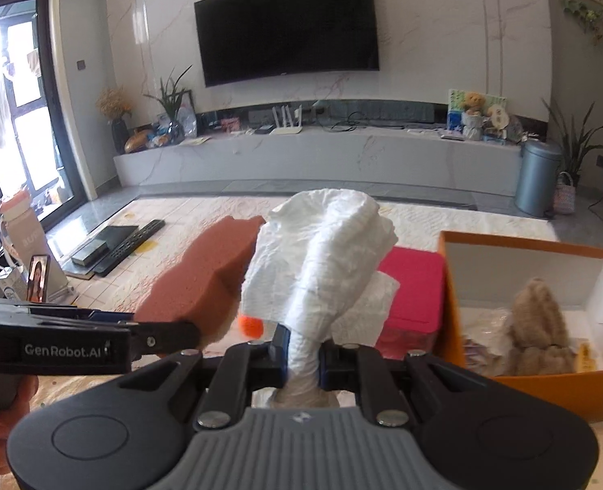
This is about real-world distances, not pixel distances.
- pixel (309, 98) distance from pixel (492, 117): 117 cm
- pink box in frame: Y
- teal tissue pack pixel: no teal tissue pack in view
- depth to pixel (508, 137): 145 cm
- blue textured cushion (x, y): no blue textured cushion visible
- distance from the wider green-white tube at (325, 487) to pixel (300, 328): not in frame
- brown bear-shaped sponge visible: Y
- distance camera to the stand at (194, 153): 200 cm
